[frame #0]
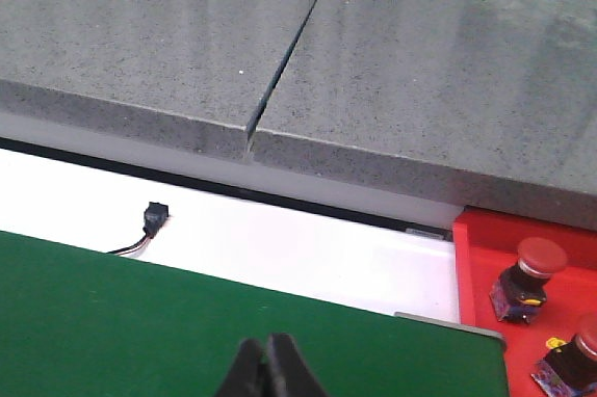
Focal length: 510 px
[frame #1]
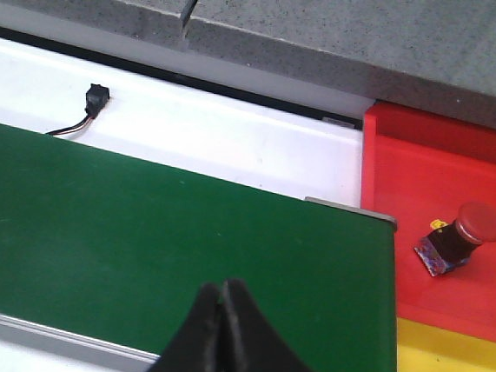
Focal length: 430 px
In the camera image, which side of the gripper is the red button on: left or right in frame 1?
right

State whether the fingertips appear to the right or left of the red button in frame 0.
left

